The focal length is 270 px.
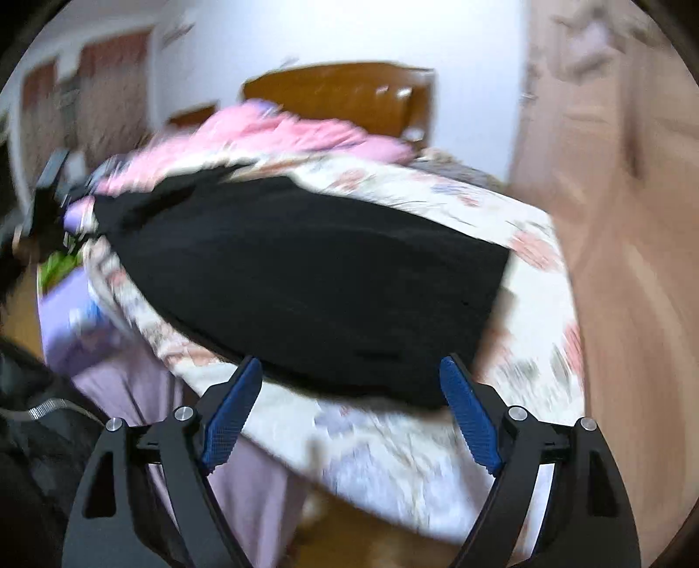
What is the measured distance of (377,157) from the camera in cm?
125.9

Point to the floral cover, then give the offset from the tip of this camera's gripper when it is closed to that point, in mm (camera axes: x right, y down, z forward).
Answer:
(538, 315), offset (194, -7, 104)

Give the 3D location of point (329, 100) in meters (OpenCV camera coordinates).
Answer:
(-0.163, -1.396, 1.672)

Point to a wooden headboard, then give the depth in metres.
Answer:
(350, 96), 1.598 metres

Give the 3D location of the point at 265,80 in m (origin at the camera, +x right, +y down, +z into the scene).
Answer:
(-0.791, -1.910, 1.867)

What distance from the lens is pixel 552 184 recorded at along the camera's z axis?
0.452 meters

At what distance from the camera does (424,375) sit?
0.176m

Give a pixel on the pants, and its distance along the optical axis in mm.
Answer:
(306,271), 258 mm

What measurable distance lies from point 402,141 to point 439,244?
1633 millimetres

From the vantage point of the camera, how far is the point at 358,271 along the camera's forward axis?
0.255 metres

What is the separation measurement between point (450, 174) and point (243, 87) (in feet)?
7.274

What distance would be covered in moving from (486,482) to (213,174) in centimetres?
66.8

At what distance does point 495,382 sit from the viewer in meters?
0.177

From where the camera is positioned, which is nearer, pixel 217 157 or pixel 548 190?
pixel 548 190

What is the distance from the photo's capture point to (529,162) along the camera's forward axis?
2.552 ft

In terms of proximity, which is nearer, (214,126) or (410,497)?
(410,497)

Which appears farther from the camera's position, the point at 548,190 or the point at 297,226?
the point at 548,190

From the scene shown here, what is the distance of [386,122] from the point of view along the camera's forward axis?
5.151 feet

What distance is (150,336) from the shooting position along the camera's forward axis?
20.5 centimetres

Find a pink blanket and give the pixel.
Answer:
(284, 131)

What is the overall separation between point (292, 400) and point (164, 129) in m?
4.703
